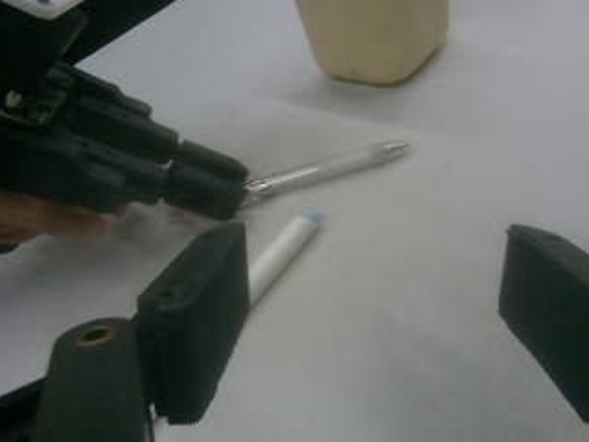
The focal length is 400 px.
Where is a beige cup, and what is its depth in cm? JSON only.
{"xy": [374, 37], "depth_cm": 24.9}
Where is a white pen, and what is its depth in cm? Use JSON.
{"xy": [380, 151], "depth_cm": 23.4}
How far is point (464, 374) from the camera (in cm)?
14.6
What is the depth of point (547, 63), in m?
0.26
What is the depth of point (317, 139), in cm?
26.2
